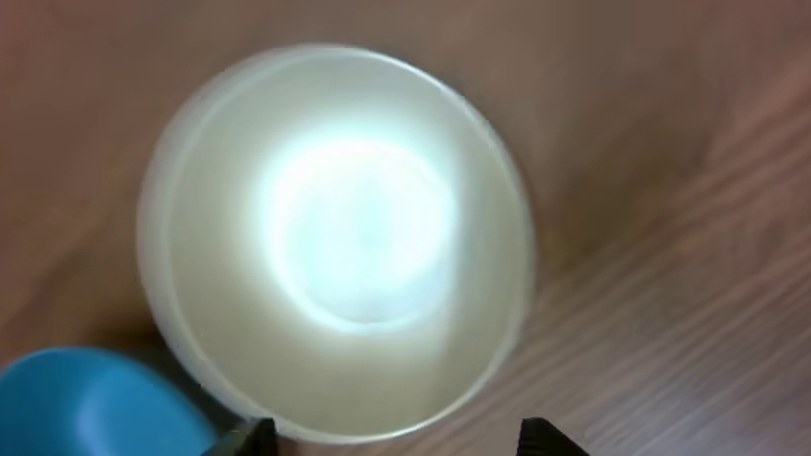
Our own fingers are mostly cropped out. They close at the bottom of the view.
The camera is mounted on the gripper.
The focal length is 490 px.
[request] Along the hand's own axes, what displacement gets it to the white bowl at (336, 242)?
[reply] 3.0 cm to the left, 2.8 cm down, 18.0 cm forward
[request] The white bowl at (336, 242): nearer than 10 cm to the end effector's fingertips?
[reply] No
